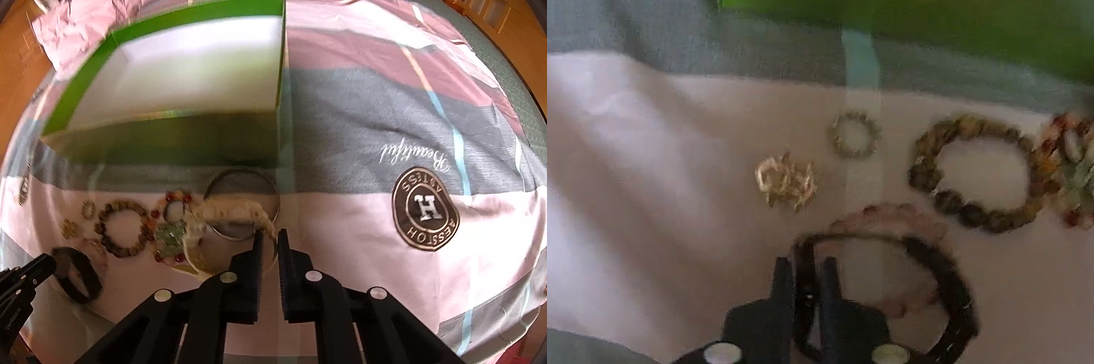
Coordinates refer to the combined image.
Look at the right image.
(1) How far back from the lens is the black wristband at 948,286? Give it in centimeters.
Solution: About 16.1 cm from the camera.
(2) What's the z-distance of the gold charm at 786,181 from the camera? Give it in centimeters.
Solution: About 16.1 cm from the camera.
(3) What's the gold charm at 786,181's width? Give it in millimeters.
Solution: Maybe 22 mm.
